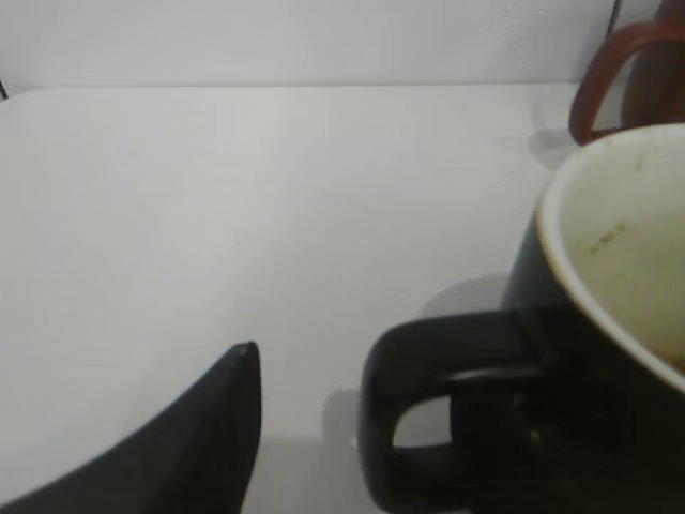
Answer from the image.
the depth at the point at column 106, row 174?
~27.0 centimetres
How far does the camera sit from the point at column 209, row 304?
~19.7 centimetres
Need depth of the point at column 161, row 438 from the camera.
~7.8 centimetres
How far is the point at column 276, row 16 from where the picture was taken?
~31.6 centimetres
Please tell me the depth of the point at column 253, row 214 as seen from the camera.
~23.8 centimetres
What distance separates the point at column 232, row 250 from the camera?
~22.0 centimetres
